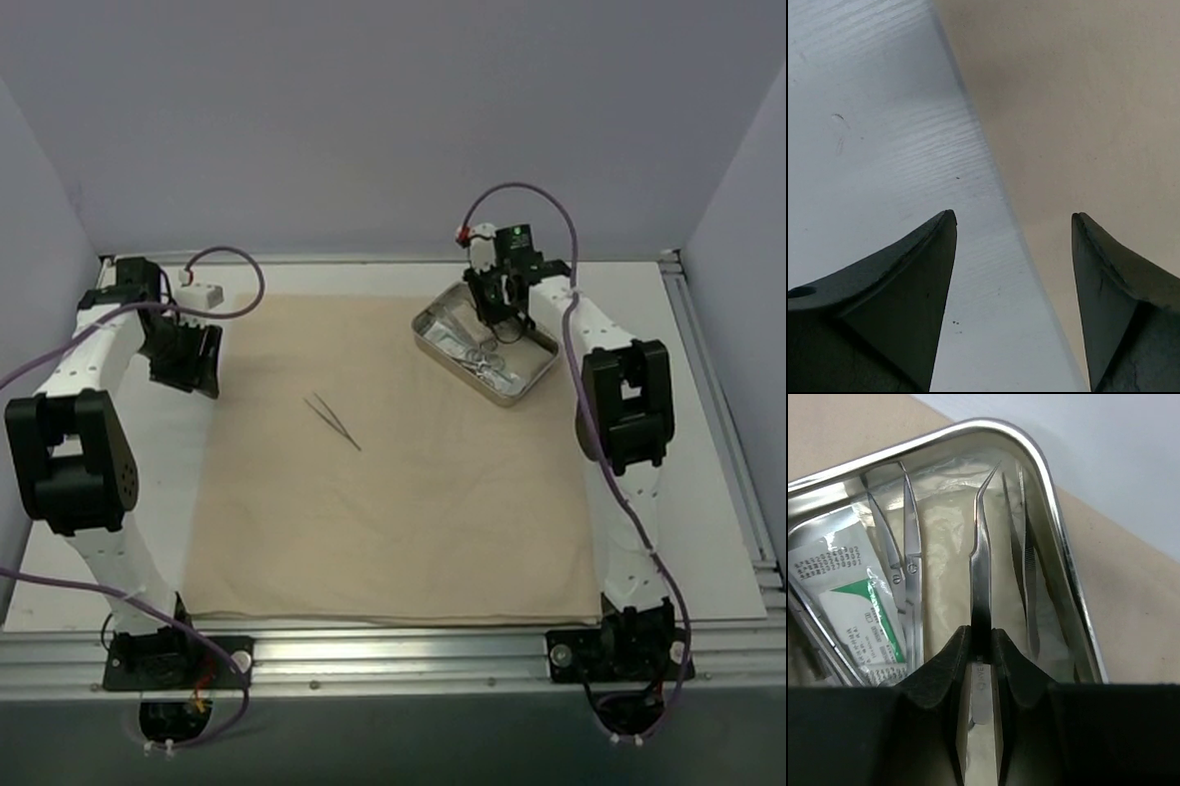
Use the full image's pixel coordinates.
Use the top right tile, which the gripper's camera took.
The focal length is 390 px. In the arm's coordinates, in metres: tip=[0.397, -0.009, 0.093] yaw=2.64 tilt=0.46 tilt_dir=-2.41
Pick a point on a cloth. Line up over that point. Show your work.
Cloth: pixel (1159, 110)
Going straight down, the gripper lands at: (998, 144)
Error right in the picture ~ 0.092 m
Error up in the picture ~ 0.016 m
Picture right, in the arm's axes = (cos(yaw), sin(yaw)) = (cos(2.64), sin(2.64)) = (-0.877, 0.481)
Picture up, in the arm's axes = (-sin(yaw), cos(yaw)) = (-0.481, -0.877)
Move = error right * picture right + error up * picture up = 0.092 * (-0.877, 0.481) + 0.016 * (-0.481, -0.877) = (-0.088, 0.030) m
New position = tip + move = (0.397, -0.009) + (-0.088, 0.030) = (0.309, 0.021) m
Length of the move = sqrt((-0.088)**2 + 0.030**2) = 0.093 m
Lined up before the move (within 0.02 m)? 0.093 >= 0.02, so no
